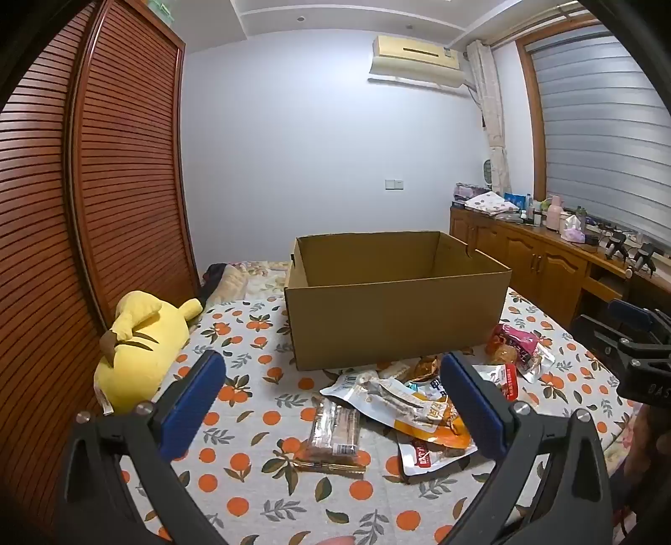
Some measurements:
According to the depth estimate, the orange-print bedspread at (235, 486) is 167 mm from the camera.
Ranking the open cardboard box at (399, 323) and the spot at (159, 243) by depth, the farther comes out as the spot at (159, 243).
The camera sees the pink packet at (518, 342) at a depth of 287 mm.
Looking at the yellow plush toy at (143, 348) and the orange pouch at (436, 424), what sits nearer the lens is the orange pouch.
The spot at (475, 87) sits 1690 mm from the camera.
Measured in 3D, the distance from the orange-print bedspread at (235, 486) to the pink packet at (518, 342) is 384 mm.
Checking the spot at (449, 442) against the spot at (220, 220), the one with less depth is the spot at (449, 442).
